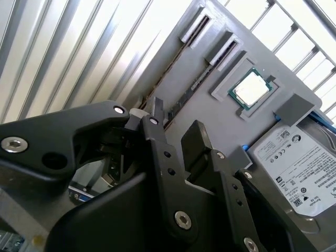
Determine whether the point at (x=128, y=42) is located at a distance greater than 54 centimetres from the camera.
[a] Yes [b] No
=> [b] No
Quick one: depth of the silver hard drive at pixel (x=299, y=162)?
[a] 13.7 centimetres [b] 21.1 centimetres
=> [b] 21.1 centimetres
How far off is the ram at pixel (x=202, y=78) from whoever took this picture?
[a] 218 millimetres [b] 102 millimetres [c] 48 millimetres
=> [a] 218 millimetres
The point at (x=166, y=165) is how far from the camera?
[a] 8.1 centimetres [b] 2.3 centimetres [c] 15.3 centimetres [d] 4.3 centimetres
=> [a] 8.1 centimetres
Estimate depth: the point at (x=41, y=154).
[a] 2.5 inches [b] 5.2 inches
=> [a] 2.5 inches
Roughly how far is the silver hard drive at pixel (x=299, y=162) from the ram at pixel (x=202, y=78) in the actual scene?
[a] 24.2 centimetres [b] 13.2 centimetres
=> [b] 13.2 centimetres
